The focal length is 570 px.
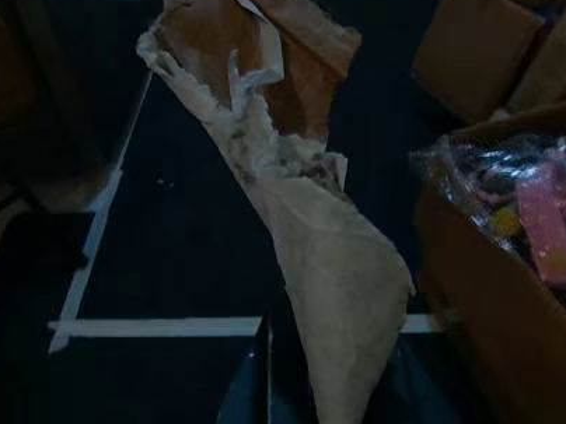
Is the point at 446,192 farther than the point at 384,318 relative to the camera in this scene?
Yes

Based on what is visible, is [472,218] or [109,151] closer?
[472,218]

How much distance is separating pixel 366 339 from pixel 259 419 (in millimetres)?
16

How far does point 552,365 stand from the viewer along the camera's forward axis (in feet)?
2.07

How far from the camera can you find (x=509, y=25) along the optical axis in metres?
1.09

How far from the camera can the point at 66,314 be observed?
1028 millimetres

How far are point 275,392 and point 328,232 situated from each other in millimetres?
22

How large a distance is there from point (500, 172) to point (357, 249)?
65.9 cm

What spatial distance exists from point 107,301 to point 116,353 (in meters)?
0.12

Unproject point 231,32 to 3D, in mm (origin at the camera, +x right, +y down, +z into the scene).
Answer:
(-10, -36, 118)

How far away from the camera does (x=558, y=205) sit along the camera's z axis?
0.62 m

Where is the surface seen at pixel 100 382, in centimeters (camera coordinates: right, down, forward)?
(-29.7, 27.7, 92.4)

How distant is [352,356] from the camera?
0.07 meters

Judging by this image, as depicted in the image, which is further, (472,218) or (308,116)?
(472,218)

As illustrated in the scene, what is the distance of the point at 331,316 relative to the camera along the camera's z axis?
6.5 cm

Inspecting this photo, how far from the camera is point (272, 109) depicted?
0.11 m

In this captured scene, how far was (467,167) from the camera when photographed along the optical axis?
0.72m
